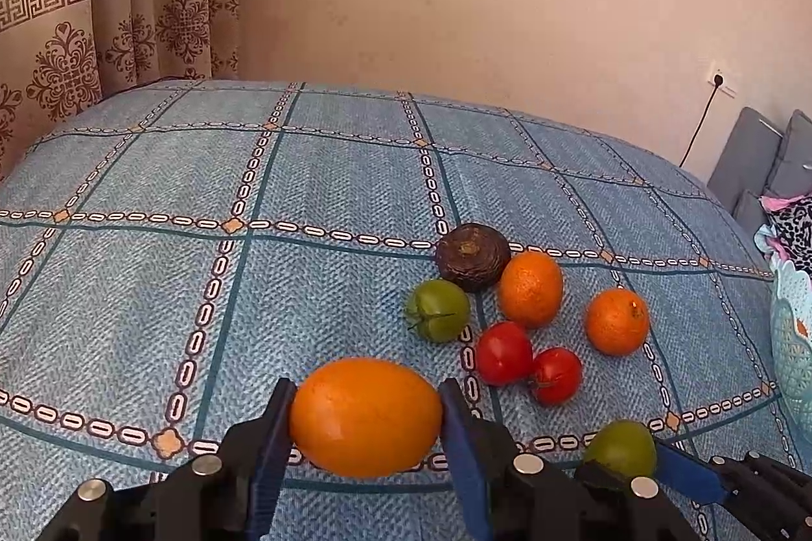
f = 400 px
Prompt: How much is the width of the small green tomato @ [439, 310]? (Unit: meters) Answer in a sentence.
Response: The real-world width of the small green tomato @ [439, 310] is close to 0.029m.

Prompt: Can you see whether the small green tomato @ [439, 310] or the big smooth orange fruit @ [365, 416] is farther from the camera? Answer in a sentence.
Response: Measured from the camera, the farther of the small green tomato @ [439, 310] and the big smooth orange fruit @ [365, 416] is the small green tomato.

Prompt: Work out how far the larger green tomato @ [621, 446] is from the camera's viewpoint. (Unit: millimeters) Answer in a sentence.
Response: The z-distance from the camera to the larger green tomato @ [621, 446] is 130mm.

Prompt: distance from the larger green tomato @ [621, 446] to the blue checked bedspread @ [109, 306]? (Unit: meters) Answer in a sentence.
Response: The larger green tomato @ [621, 446] and the blue checked bedspread @ [109, 306] sit about 0.242m from each other.

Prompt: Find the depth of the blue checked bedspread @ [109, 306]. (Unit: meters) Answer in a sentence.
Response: The z-distance from the camera to the blue checked bedspread @ [109, 306] is 0.170m.

